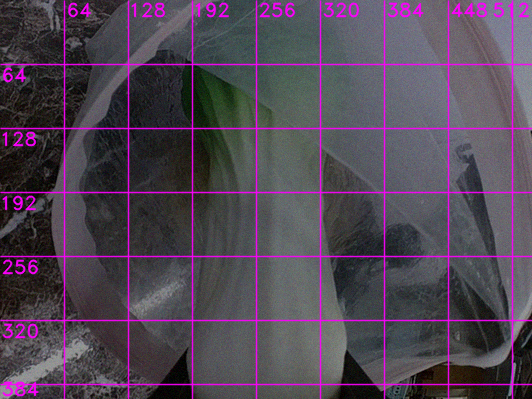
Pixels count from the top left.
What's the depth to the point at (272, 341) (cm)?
That's 6.8 cm.
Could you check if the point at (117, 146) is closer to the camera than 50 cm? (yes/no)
yes
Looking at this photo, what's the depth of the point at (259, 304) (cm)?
Maybe 7.3 cm.
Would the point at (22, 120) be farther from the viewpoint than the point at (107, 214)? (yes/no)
no
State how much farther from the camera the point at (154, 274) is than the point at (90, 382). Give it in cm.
About 6.2 cm further away.
